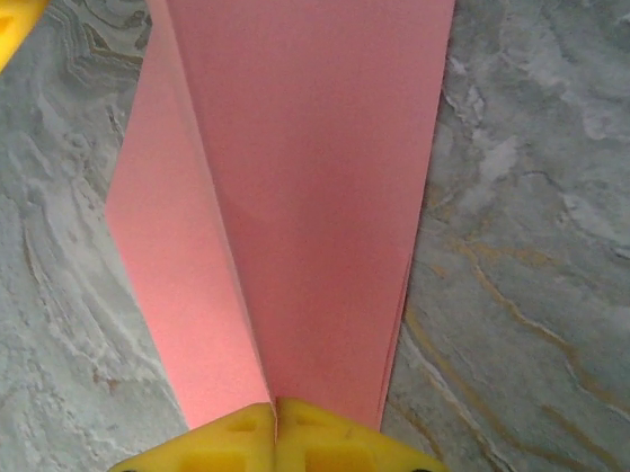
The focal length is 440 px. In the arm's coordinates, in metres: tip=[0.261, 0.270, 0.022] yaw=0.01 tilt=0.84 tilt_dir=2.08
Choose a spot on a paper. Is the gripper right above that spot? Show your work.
Paper: pixel (293, 128)
Spot straight below the gripper: (289, 419)
Offset right in the image ≈ 0.007 m
Offset up in the image ≈ 0.068 m
Image right, in the arm's axes = (cos(yaw), sin(yaw)) = (cos(0.01), sin(0.01)) = (1.000, 0.010)
Image up, in the arm's axes = (-sin(yaw), cos(yaw)) = (-0.010, 1.000)
Move = offset right × image right + offset up × image up = 0.007 × (1.000, 0.010) + 0.068 × (-0.010, 1.000) = (0.006, 0.068) m
New position = tip + move = (0.261, 0.270) + (0.006, 0.068) = (0.267, 0.338) m
Distance to move = √(0.006² + 0.068²) = 0.068 m
Lined up (within 0.02 m)? 0.068 ≥ 0.02, so no
